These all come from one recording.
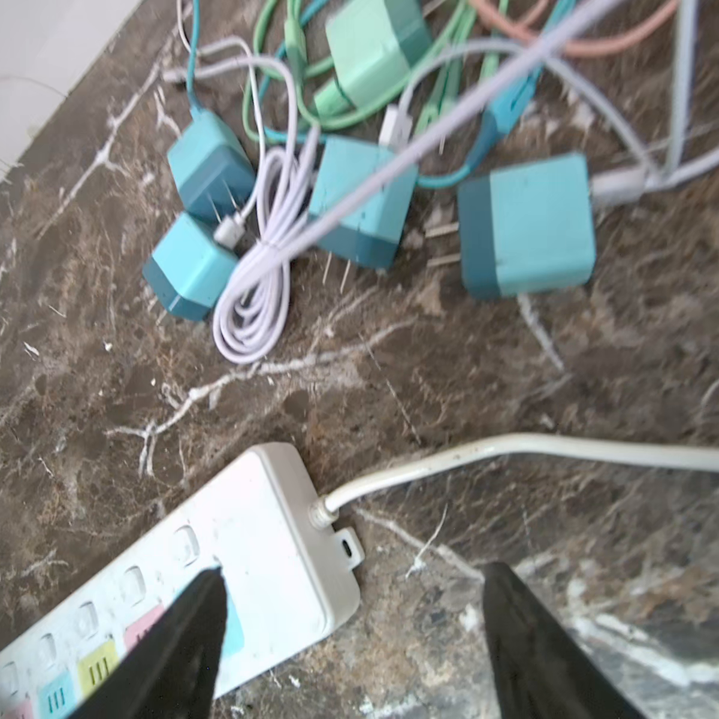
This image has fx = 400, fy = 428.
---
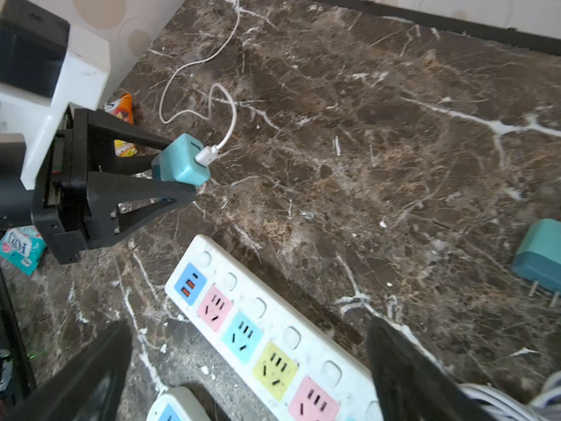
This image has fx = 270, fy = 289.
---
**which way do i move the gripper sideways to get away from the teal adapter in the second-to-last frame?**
left

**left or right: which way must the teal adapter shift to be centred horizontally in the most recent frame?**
right

